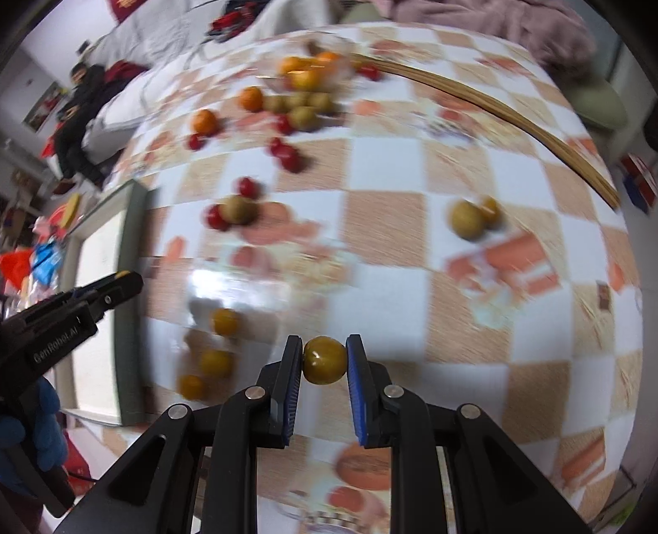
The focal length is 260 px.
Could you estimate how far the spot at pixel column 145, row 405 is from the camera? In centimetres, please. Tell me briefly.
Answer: Approximately 17.9 cm.
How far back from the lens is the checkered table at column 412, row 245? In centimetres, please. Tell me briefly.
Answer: Close to 17.7 cm.
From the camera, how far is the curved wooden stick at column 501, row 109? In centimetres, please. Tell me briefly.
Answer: 19.0 cm from the camera.
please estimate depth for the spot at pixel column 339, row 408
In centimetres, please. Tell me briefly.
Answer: The depth is 15.1 cm.
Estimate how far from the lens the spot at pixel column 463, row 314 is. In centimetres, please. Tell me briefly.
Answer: It's 15.4 cm away.
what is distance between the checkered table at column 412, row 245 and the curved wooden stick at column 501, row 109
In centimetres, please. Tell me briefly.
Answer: Estimated: 20.1 cm.
